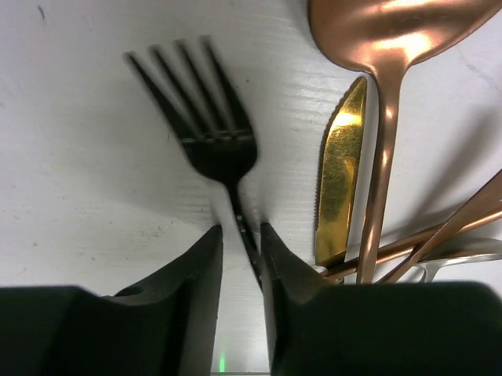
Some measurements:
the glossy copper spoon at (379, 38) or the gold serrated knife farther away ... the gold serrated knife
grip width for the gold serrated knife ... 1.5 centimetres
3D dist the glossy copper spoon at (379, 38) to the dark fork at (220, 150) ... 6.2 centimetres
the dark fork z distance from camera ... 11.5 centimetres
